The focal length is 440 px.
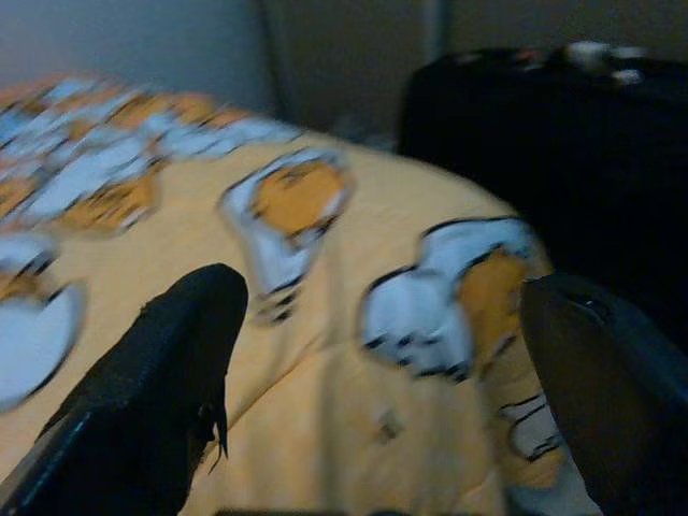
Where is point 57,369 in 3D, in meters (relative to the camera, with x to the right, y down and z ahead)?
(-0.187, 0.071, 0.284)

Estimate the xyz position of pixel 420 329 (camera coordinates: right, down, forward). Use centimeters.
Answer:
(5.2, 4.9, 31.0)

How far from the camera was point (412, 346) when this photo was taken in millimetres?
300

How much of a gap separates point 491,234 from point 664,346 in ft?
1.048

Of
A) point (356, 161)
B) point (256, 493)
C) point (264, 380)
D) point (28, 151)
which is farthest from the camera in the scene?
point (28, 151)

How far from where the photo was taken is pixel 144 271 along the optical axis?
1.177 feet

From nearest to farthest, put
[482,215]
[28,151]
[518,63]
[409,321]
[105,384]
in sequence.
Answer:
[105,384], [409,321], [482,215], [28,151], [518,63]

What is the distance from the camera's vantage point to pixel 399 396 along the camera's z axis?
27.8cm

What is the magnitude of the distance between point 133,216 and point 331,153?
0.703ft

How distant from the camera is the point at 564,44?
999 mm

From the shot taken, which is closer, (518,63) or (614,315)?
(614,315)

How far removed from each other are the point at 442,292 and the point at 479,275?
39mm

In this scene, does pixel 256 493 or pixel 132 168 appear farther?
pixel 132 168

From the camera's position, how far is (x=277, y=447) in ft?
0.805

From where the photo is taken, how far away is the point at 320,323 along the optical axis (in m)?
0.302

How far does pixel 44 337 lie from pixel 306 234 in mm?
204

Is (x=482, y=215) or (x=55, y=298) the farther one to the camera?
(x=482, y=215)

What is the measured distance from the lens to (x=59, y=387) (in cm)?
27.2

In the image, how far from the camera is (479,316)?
32.9 cm

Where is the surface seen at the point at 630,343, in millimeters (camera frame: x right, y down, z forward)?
(44, 13, 68)

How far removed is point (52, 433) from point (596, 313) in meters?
0.084

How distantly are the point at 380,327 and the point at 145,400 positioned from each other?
25.0 cm

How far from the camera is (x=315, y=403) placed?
264mm
